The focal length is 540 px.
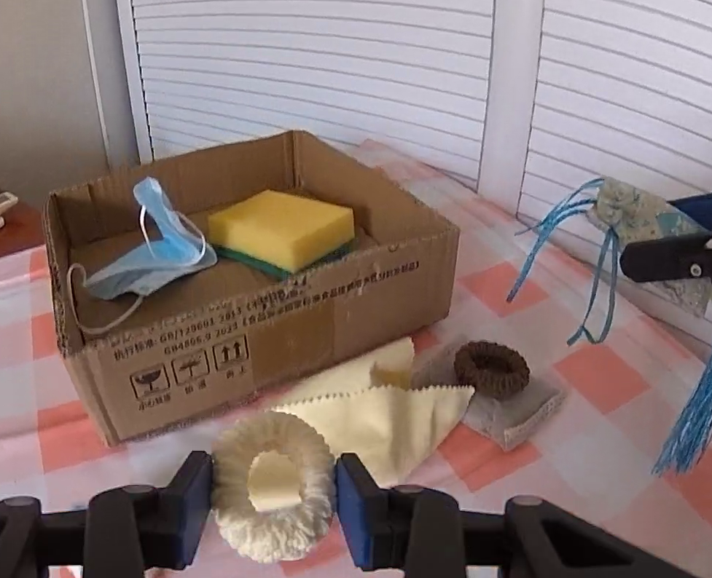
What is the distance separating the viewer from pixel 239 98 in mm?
814

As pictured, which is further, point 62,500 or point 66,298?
point 66,298

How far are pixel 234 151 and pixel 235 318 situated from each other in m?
0.262

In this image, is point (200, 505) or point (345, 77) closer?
point (200, 505)

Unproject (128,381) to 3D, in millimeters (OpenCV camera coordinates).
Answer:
(-119, 48, 264)

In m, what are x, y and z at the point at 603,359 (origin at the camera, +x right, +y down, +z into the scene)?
(0.181, 0.047, 0.365)

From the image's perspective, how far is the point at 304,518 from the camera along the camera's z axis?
134 millimetres

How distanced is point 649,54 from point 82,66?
941 mm

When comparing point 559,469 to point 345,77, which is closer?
point 559,469

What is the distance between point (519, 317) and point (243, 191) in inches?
11.28

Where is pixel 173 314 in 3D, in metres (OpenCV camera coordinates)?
(-0.125, 0.017, 0.361)

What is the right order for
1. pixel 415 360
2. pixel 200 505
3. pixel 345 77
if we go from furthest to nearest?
pixel 345 77 > pixel 415 360 > pixel 200 505

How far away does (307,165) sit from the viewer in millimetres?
523

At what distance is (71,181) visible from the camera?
97.0 cm

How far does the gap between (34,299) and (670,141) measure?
23.07 inches

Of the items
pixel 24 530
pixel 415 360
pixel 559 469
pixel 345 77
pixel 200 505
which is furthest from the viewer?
pixel 345 77

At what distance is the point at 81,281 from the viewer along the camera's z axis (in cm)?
39.3

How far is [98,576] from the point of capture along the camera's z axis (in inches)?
2.48

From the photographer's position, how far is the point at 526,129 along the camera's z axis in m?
0.526

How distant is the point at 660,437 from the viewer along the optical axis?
30.5 centimetres

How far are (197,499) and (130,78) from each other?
1.033m

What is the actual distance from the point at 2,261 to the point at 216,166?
0.232m

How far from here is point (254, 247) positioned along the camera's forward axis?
0.397 m
